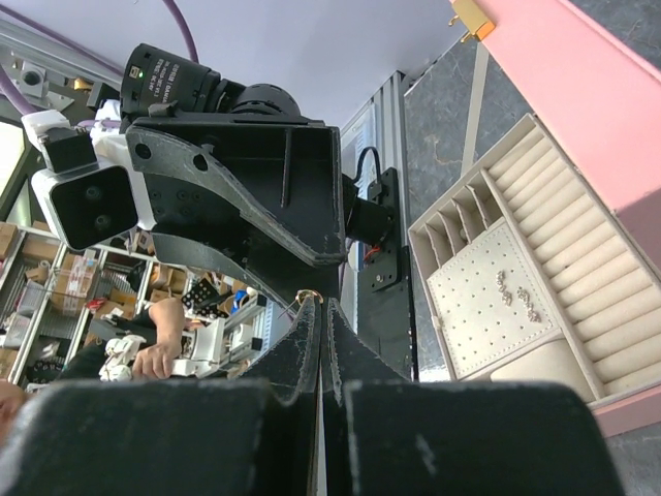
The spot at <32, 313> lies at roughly 317.2 cm from the camera.
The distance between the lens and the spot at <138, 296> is 360.3 cm.
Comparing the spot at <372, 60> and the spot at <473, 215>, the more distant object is the spot at <372, 60>.
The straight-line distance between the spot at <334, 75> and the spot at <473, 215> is 47.8 cm.
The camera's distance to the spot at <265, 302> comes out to 97.7 cm.
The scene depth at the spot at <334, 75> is 75.1 cm.
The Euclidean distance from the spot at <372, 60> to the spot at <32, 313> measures 355.9 cm.
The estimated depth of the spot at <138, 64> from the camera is 25.7 cm.
